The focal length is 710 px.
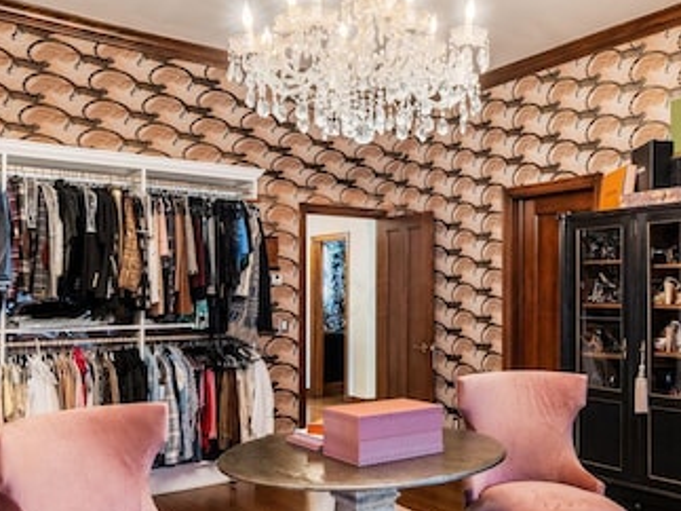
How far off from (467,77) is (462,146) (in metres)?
2.78

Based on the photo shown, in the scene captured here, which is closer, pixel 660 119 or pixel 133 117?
pixel 660 119

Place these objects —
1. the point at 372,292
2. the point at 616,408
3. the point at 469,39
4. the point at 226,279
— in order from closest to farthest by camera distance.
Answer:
the point at 469,39 < the point at 616,408 < the point at 226,279 < the point at 372,292

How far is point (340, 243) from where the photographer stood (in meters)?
8.81

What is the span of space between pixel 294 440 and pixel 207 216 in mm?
2486

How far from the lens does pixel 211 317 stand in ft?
16.2

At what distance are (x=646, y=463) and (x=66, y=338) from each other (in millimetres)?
3530

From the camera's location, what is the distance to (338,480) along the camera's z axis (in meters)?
2.03

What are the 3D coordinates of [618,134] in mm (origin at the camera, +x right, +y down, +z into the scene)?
(1763, -774, 4323)

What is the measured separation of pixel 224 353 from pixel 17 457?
2.89 m

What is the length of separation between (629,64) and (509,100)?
1.07 metres

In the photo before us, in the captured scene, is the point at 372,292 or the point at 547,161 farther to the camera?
the point at 372,292

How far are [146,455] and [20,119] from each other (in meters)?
3.05

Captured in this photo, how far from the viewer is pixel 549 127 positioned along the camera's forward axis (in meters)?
4.85

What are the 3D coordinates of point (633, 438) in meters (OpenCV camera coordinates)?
(1.58, 0.98, 3.59)

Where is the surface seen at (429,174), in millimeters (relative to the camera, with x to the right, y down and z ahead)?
(751, -673, 5912)

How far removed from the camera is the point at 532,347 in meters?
4.95

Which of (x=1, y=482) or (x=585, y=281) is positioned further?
(x=585, y=281)

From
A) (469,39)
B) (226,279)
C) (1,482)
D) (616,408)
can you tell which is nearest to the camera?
(1,482)

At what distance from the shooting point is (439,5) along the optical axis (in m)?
4.20

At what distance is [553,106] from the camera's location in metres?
4.82

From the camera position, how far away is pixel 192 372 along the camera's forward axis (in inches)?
185

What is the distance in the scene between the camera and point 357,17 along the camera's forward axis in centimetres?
276
